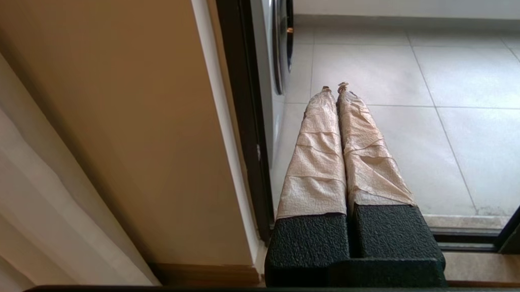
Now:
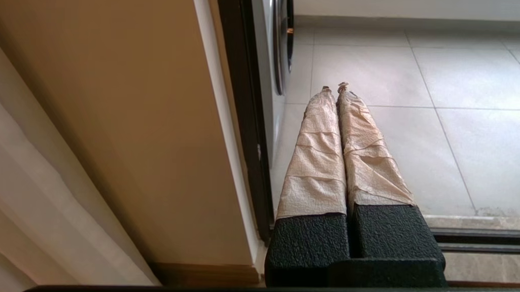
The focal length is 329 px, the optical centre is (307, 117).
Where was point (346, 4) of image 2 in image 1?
[346, 3]
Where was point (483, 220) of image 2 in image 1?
[484, 219]
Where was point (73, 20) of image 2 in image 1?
[70, 20]
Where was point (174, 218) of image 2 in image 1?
[173, 219]
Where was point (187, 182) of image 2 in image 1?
[186, 183]
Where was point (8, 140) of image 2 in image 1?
[6, 141]
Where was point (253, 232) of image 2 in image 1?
[253, 232]
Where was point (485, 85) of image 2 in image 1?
[486, 84]
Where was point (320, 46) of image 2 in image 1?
[320, 45]
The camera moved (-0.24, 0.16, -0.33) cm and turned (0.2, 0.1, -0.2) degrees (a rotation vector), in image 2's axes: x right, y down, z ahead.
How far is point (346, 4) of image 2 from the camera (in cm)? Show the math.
In image 1: (346, 3)
Lens distortion: small
With the camera's turn undone = (346, 3) rotated by (-0.2, -0.1, 0.2) degrees = (346, 4)
Shift in x = 346 − 346 = 0 px, too small to triangulate
Depth ≈ 213.4 cm
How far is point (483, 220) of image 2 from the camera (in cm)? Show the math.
In image 1: (484, 219)
Lens distortion: small
With the camera's turn undone = (484, 219) rotated by (-0.2, -0.1, 0.2) degrees = (483, 221)
Shift in y = 221 − 220 = 1 px, too small to triangulate
Depth ≈ 116.0 cm
